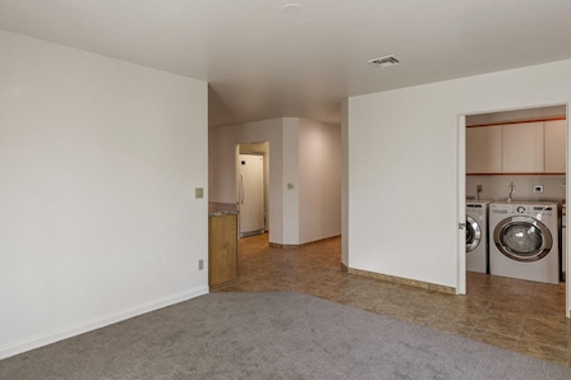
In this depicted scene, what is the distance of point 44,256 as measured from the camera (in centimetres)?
278

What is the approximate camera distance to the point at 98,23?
2.46 metres

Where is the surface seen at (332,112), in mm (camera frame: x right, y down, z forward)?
(805, -1393, 6410)

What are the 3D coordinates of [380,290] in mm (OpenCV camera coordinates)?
(1135, 1234, 4541)

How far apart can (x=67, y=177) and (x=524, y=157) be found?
5.88 meters

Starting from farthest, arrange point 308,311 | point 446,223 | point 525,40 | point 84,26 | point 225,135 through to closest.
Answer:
point 225,135 → point 446,223 → point 308,311 → point 525,40 → point 84,26

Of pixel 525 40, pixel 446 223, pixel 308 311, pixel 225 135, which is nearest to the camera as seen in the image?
pixel 525 40

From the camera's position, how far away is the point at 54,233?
285 cm

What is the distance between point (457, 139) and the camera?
4322 millimetres

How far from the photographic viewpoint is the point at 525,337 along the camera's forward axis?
3.31m

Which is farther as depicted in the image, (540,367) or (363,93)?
(363,93)

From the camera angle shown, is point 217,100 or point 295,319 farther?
point 217,100

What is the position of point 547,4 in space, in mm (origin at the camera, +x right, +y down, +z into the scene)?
(1708, -1233, 2505)

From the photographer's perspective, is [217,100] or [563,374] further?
[217,100]

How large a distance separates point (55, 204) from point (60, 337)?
115 cm

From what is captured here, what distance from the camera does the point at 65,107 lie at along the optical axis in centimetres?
288

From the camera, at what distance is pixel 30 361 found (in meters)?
2.52

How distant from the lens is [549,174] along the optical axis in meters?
5.36

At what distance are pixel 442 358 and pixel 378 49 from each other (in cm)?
259

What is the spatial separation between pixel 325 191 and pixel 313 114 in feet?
5.89

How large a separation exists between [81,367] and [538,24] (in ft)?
13.9

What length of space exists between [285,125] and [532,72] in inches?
151

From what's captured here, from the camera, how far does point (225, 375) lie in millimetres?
2454
